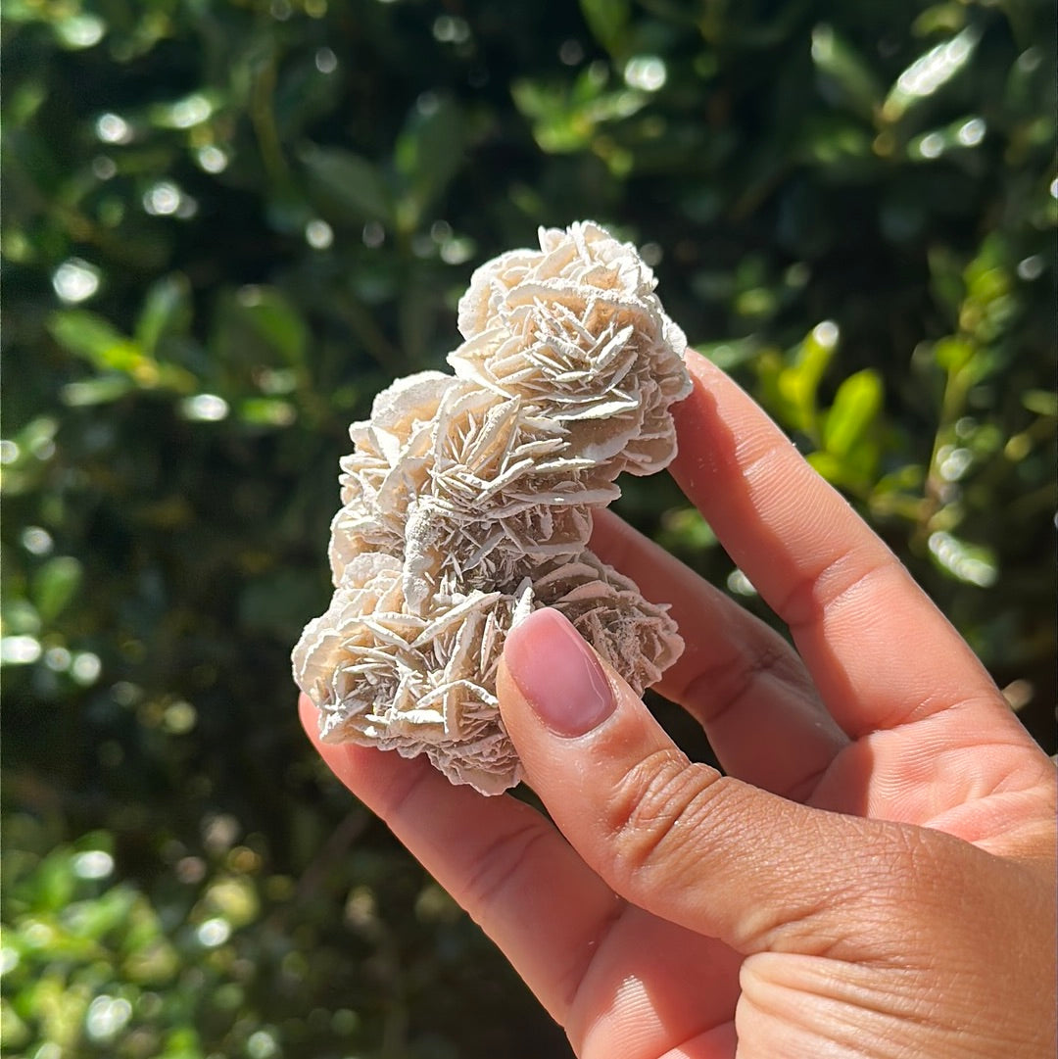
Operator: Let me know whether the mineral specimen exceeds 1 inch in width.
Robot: Yes
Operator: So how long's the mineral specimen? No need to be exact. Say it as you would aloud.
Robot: Three inches
